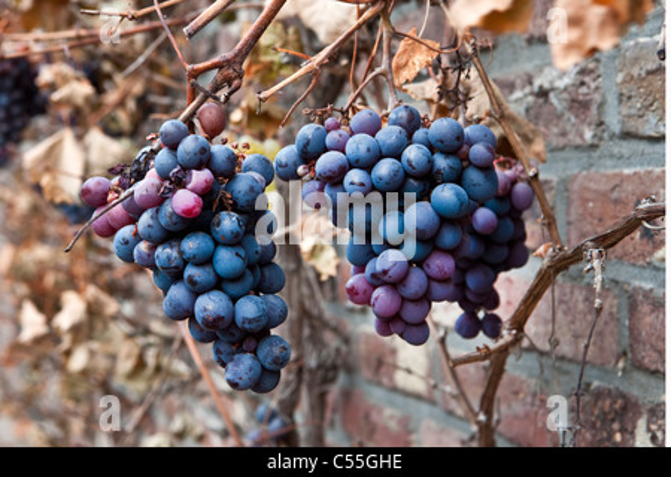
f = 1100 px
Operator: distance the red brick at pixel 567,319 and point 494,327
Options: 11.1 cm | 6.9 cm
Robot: 11.1 cm
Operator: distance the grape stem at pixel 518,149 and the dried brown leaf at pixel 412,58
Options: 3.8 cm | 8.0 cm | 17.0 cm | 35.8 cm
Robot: 8.0 cm
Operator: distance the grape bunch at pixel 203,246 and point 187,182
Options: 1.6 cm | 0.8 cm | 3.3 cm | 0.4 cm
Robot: 3.3 cm
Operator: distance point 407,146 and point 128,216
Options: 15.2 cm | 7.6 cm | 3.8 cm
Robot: 15.2 cm
